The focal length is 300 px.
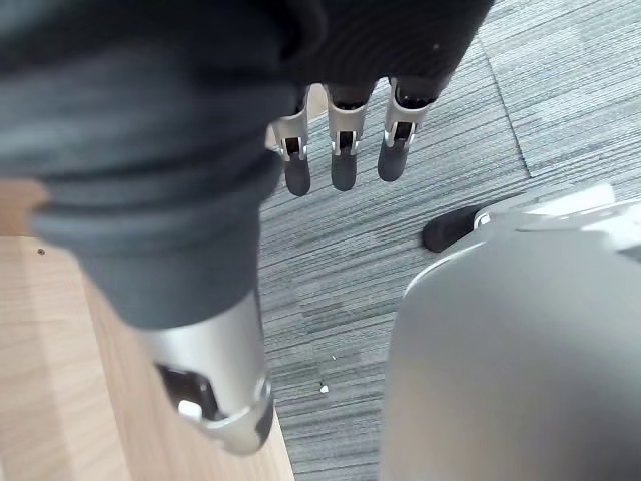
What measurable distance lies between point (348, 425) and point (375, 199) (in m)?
0.45

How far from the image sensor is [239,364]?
7.0cm

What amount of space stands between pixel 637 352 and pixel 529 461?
0.132ft

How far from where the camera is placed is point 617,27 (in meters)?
0.46

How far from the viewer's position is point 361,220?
59.7 cm

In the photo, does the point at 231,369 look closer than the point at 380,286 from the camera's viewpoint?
Yes

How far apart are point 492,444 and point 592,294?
5.9 centimetres

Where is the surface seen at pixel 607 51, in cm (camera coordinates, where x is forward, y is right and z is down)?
(47.0, 47.4, -32.3)

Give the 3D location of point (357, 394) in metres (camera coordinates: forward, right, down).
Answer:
(0.597, 0.088, 0.280)

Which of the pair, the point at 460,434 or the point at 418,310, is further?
the point at 418,310

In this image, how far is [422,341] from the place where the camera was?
0.12 m

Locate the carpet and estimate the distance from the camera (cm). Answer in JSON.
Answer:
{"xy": [451, 119], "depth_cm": 54.5}

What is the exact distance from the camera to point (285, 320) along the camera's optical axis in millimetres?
642

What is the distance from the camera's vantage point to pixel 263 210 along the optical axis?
0.66 m

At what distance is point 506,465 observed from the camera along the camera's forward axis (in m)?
0.07

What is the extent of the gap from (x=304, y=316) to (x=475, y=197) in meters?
0.39

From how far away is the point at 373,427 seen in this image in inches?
23.13

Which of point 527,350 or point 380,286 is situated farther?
point 380,286
